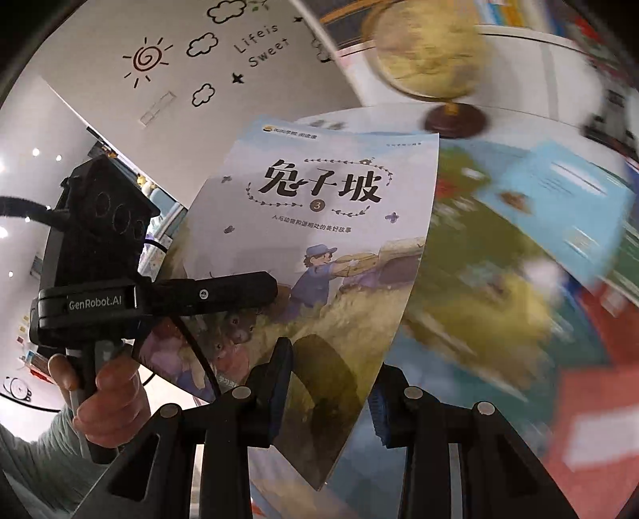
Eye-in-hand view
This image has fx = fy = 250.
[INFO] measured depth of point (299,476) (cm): 21
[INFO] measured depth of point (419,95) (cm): 30
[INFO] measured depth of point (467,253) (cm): 22
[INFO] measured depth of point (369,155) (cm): 17
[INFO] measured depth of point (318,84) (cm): 147
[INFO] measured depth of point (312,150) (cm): 19
